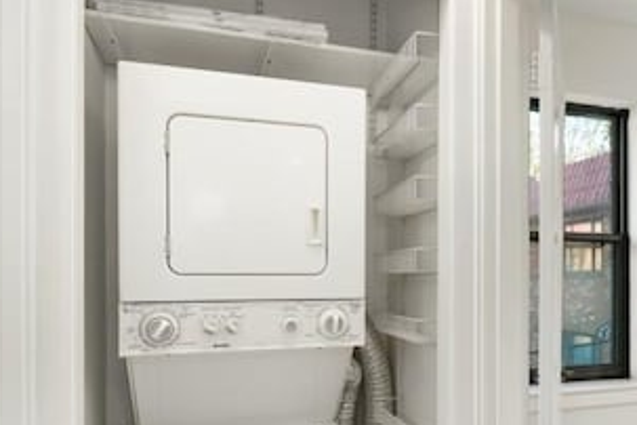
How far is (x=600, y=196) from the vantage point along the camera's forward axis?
99.4 inches

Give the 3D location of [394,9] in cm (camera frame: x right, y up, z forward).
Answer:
(32, 78, 214)

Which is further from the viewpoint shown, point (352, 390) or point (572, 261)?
point (572, 261)

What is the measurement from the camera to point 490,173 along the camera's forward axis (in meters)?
1.33

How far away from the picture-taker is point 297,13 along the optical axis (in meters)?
2.14

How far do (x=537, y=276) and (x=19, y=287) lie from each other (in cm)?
118

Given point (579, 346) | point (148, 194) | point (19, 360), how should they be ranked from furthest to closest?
1. point (579, 346)
2. point (148, 194)
3. point (19, 360)

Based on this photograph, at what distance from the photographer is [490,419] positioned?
4.11 ft

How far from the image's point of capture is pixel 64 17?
1.31 metres

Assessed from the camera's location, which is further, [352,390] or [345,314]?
[352,390]

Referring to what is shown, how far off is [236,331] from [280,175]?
17.3 inches

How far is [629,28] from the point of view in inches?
95.9

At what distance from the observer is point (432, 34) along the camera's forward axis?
155 cm

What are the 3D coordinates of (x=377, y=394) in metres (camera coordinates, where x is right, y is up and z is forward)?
(0.22, -0.66, 1.81)

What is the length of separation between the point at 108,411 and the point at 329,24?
1.62 metres

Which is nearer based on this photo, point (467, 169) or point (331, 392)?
point (467, 169)

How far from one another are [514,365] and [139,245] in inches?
39.7

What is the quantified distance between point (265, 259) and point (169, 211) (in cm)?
27

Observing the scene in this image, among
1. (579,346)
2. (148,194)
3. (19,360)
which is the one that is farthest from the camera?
(579,346)

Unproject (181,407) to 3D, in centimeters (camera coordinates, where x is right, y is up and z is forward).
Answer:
(-41, -61, 166)

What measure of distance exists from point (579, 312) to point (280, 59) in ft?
6.04

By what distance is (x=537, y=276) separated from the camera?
1304 millimetres

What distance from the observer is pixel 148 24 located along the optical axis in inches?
64.1
